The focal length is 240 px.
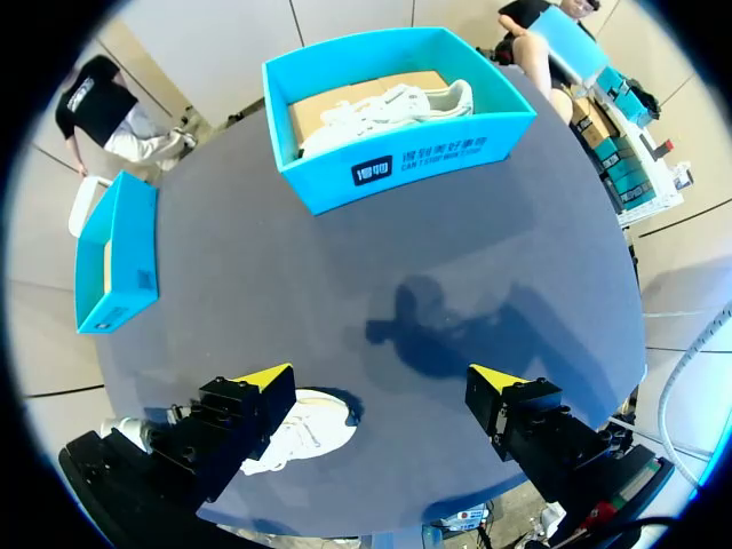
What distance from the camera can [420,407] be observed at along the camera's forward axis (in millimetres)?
333

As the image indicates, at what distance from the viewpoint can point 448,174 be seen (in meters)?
0.373

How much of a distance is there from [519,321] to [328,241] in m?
0.334

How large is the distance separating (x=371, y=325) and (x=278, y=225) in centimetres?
22.2

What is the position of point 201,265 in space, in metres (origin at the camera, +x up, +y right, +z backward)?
(0.029, -0.341, -0.364)

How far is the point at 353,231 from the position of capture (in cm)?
36.4

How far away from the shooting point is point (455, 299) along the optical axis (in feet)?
1.151

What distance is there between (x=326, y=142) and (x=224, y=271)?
0.910ft

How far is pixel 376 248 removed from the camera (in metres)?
0.361

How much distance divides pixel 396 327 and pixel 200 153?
59.3cm

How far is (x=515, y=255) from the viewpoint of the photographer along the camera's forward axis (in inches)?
14.04

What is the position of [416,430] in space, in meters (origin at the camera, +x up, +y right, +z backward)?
(-0.238, 0.056, -0.329)

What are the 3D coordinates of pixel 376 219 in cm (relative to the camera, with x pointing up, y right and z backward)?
(9.7, -0.7, -36.5)

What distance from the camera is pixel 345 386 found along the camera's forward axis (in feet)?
1.112

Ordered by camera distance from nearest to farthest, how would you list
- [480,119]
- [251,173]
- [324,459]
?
[480,119] → [324,459] → [251,173]

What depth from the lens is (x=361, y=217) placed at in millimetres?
366

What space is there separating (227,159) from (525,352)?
0.688 metres

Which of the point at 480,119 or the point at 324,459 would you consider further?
the point at 324,459

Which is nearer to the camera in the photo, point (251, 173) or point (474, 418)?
point (474, 418)

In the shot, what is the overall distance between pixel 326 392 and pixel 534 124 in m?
0.705

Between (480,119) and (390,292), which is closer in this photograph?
(480,119)

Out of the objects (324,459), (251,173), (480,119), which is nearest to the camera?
(480,119)

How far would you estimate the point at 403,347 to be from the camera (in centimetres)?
34.5
